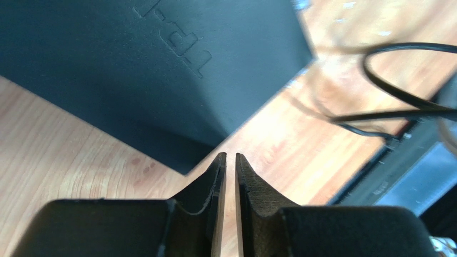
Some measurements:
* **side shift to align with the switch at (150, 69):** Left 31 mm
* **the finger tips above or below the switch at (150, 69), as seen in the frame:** Below
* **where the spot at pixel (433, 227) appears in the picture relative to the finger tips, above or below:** Below
